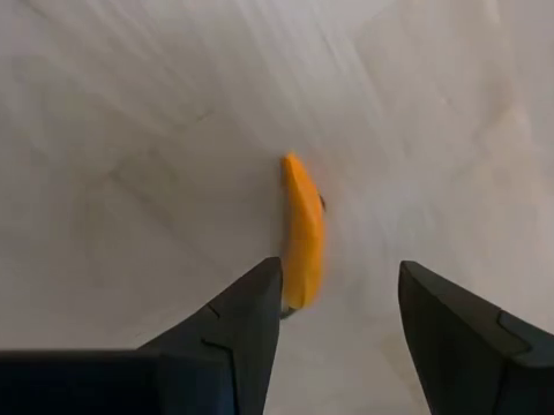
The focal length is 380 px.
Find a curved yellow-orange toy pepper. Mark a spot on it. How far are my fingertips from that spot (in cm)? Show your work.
Where the fingertips would meet: pixel (346, 273), depth ≈ 10.9 cm
Curved yellow-orange toy pepper: pixel (302, 257), depth ≈ 13.1 cm
Forward = object depth - fingertip depth = 13.1 - 10.9 = 2.2 cm
Right of the fingertips ≈ -1.3 cm
Down from the fingertips ≈ -0.2 cm
Total distance = √(forward² + right² + down²) = √(2.2² + (-1.3)² + (-0.2)²) = 2.6 cm
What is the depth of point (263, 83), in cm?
11.1
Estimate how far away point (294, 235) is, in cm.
13.0
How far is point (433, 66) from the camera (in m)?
0.121
